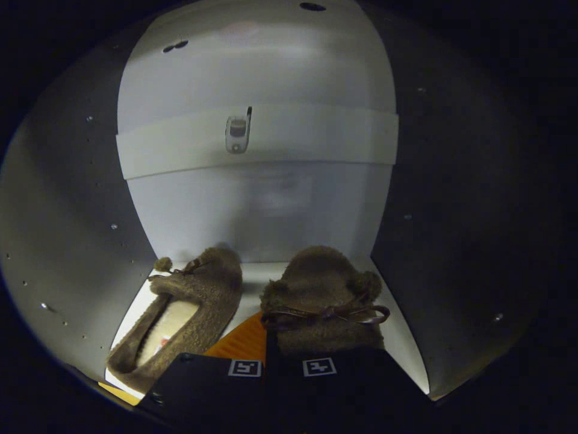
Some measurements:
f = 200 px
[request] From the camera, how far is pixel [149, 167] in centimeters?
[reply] 19.1 centimetres
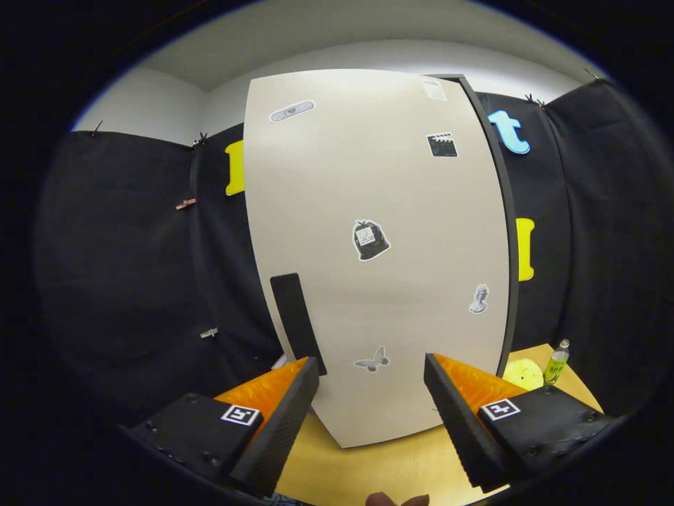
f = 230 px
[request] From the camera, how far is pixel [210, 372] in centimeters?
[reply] 84.2 centimetres
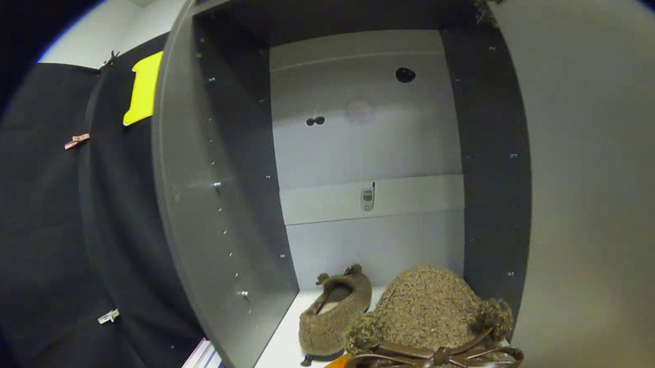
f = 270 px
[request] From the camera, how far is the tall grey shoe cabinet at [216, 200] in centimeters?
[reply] 32.2 centimetres
